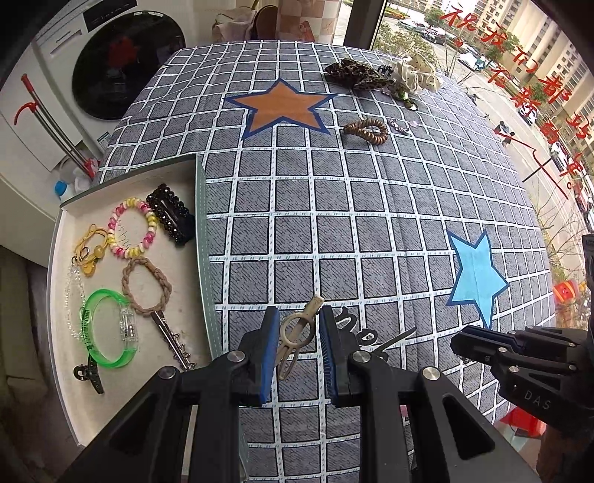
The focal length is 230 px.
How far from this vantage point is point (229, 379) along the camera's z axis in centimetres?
6.7

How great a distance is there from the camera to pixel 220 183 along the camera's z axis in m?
0.22

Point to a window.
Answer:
(501, 74)

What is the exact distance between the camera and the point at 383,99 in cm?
30.5

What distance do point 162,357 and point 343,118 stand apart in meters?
0.35

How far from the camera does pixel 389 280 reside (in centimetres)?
20.7

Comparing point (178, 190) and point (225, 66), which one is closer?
point (178, 190)

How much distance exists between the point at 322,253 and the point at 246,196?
95 millimetres

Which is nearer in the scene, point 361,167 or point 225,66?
point 361,167

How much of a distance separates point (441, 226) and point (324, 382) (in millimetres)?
214

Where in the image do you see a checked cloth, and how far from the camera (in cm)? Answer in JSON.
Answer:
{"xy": [334, 230], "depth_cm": 21.8}

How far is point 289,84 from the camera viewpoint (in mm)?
293

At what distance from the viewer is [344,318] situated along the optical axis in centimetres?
19.3

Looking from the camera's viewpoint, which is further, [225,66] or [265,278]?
[225,66]

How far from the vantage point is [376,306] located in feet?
0.65

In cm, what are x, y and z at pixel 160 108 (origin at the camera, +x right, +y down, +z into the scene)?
(-21.4, -22.4, 25.2)

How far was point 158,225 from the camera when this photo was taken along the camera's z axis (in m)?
0.20

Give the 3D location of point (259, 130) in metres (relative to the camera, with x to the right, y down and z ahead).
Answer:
(-0.049, -0.152, 0.253)

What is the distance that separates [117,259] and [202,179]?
0.12m

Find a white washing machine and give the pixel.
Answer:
[111,63]
